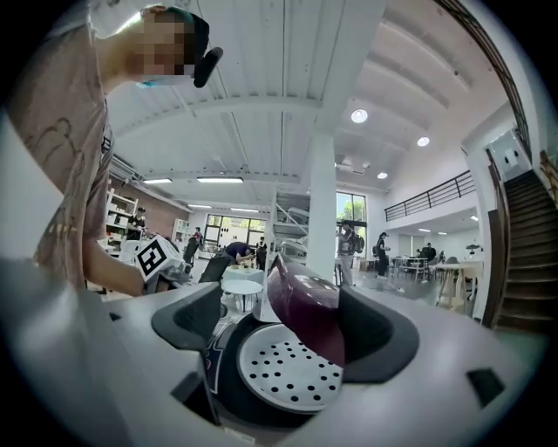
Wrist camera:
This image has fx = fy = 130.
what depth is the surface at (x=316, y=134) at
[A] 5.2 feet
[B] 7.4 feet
[A]

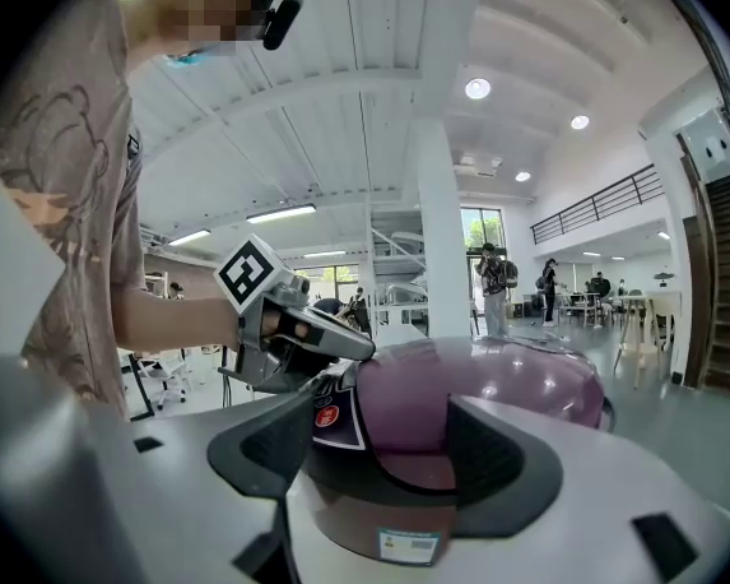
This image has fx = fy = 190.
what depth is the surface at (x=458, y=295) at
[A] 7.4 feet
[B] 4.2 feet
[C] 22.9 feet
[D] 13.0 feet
[B]

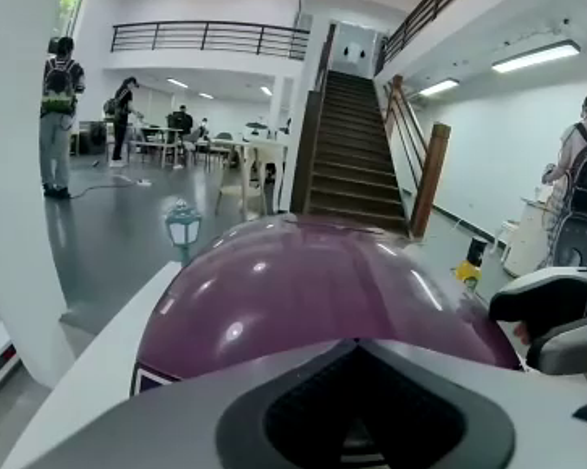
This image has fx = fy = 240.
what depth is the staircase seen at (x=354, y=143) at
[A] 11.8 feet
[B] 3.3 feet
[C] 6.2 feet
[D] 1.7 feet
[A]

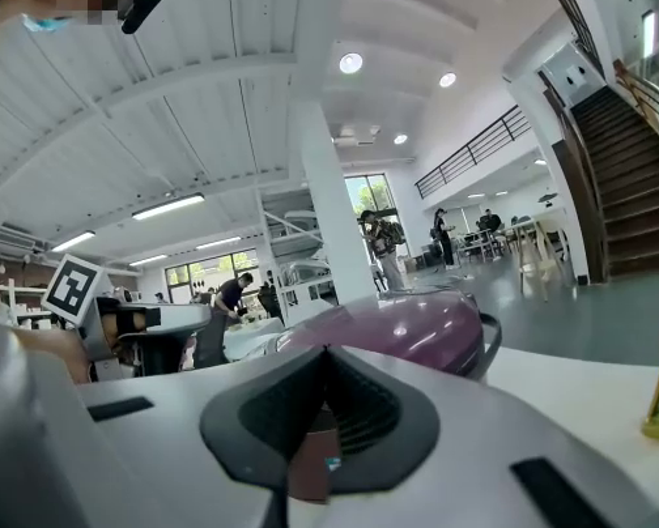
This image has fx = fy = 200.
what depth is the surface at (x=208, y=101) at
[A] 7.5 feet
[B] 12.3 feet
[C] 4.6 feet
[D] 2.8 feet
[C]

